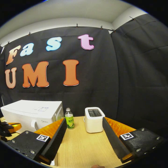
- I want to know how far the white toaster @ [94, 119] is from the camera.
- Estimated at 15.3 inches.
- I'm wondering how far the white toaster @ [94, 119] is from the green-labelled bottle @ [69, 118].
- Estimated: 7.0 inches.
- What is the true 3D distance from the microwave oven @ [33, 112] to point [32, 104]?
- About 5.9 inches, straight-line.
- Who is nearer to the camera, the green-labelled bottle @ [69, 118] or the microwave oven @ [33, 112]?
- The microwave oven, it seems.
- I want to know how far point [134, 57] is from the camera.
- 23.4 inches or so.
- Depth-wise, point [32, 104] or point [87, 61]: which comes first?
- Point [32, 104] is closer to the camera.
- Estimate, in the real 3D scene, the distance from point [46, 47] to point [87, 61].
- Roughly 20.1 inches.
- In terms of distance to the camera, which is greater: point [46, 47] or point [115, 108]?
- Farther: point [115, 108]
